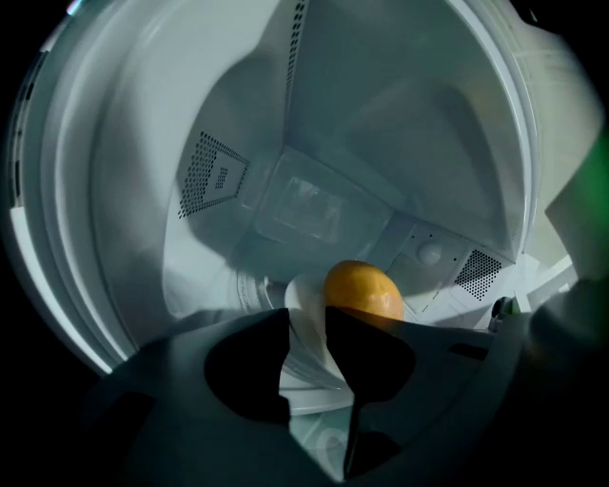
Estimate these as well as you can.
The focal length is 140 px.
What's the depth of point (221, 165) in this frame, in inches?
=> ~4.1 inches.
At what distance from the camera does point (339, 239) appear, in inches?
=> ~12.5 inches.
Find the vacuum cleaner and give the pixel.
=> I don't see any vacuum cleaner in this image.
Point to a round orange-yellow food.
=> (362, 293)
